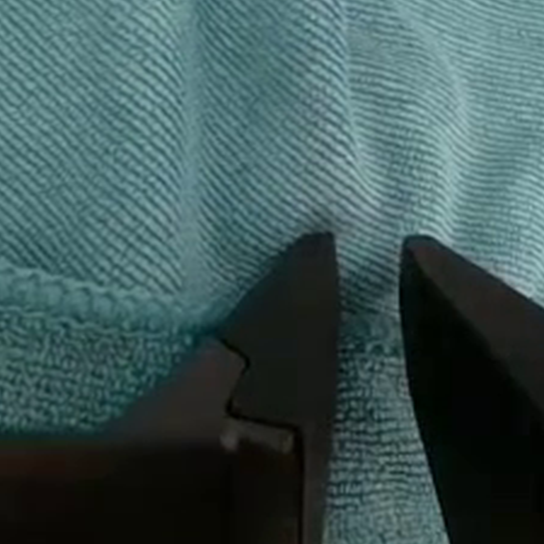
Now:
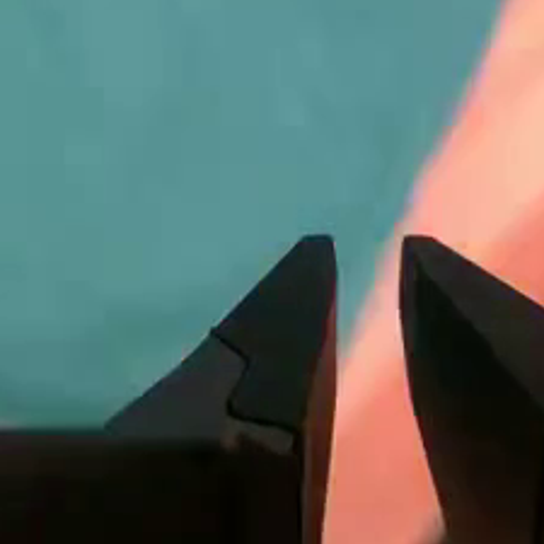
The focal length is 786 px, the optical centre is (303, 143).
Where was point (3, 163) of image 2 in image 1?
hidden
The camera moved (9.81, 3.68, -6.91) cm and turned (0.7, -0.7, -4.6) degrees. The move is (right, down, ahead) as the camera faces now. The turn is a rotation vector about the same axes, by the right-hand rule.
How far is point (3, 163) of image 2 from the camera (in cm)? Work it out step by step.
In image 1: hidden, so can't triangulate
Depth ≈ 20.6 cm
